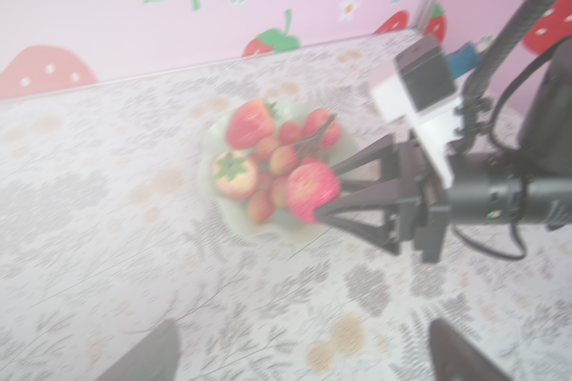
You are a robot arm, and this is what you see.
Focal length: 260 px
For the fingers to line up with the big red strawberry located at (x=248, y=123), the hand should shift 78 mm to the left.
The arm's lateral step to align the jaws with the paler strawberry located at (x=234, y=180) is 83 mm to the left.
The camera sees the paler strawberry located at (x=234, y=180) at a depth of 304 mm.
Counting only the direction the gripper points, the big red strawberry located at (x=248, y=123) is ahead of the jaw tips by 292 mm.
